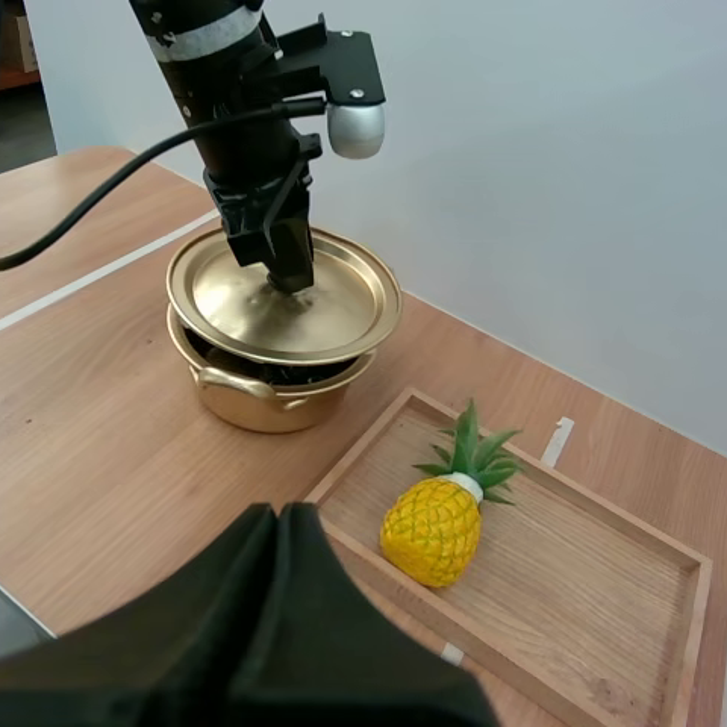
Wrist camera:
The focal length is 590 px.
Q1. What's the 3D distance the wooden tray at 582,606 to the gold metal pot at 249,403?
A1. approx. 26.7 centimeters

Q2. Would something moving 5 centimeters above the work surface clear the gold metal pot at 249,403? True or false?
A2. false

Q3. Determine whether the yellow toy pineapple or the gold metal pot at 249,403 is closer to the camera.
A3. the yellow toy pineapple

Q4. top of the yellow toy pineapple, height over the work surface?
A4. approx. 6.6 centimeters

